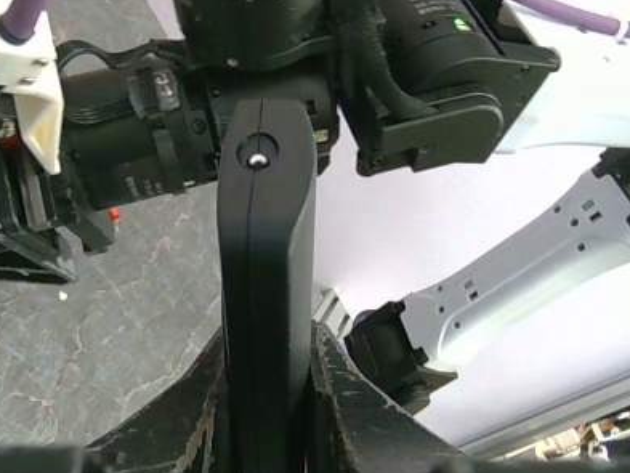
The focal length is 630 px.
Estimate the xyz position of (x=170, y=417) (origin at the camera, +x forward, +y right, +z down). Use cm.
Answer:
(8.9, -2.1, 2.6)

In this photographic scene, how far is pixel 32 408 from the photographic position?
12.66 inches

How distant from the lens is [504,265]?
48.6 centimetres

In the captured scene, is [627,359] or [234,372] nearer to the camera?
[234,372]

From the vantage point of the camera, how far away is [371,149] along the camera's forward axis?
0.258 metres

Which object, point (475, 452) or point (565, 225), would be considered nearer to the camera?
point (565, 225)

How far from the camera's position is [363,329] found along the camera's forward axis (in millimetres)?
550

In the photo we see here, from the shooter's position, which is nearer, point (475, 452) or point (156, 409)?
point (156, 409)

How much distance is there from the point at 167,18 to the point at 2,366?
63.2cm

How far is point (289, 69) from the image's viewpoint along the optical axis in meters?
0.247

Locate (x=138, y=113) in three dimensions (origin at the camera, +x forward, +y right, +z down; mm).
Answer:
(239, -68, -47)

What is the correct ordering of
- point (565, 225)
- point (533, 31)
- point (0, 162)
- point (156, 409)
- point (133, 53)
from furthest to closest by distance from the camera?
1. point (565, 225)
2. point (533, 31)
3. point (133, 53)
4. point (0, 162)
5. point (156, 409)

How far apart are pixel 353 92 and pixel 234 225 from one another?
185 mm

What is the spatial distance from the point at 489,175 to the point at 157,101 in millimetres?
644

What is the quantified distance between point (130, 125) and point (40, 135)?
0.049 m

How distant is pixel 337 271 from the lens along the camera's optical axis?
0.884 meters

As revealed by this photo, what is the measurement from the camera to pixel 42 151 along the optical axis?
0.666 ft

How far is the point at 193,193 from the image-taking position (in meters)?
0.640

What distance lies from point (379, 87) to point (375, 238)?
625 mm

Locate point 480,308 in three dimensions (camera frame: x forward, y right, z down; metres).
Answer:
(0.495, 0.128, 0.056)

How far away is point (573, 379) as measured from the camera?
0.860 meters

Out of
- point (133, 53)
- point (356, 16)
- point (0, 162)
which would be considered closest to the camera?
point (0, 162)

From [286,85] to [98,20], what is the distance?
486mm
